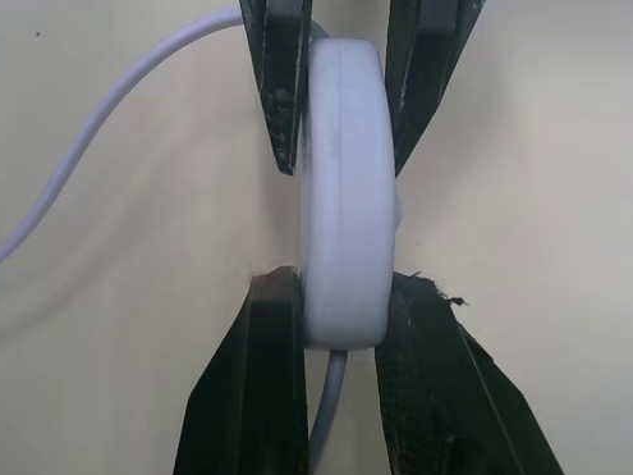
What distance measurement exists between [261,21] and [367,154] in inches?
1.16

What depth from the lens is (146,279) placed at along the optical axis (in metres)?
0.16

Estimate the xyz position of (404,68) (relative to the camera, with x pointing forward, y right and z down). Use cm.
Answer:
(8.7, 1.5, -2.9)

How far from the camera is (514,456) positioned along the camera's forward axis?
6.1 cm

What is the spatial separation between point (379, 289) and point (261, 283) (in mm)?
20

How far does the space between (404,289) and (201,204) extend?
10.7cm

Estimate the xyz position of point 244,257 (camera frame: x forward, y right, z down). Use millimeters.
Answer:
(158, -23, 6)

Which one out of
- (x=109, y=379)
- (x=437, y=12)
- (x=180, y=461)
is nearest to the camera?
(x=180, y=461)

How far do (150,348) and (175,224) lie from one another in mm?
41

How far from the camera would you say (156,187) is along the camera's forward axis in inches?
6.79

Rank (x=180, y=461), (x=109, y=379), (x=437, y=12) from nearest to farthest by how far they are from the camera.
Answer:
(x=180, y=461), (x=437, y=12), (x=109, y=379)

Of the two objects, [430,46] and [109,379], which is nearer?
[430,46]

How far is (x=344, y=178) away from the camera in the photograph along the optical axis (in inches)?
2.92

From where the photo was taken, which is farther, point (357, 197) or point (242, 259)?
point (242, 259)

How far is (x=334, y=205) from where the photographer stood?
0.07 meters

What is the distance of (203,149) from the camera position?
17.5 centimetres

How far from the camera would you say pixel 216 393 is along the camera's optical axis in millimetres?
66

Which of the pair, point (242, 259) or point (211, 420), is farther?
point (242, 259)

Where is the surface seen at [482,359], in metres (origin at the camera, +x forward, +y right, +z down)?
(0.069, 0.022, 0.016)

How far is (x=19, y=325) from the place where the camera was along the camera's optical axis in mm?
160

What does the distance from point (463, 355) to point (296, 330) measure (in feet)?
0.08

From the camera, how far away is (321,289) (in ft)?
0.24

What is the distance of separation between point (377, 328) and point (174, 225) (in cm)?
10.8
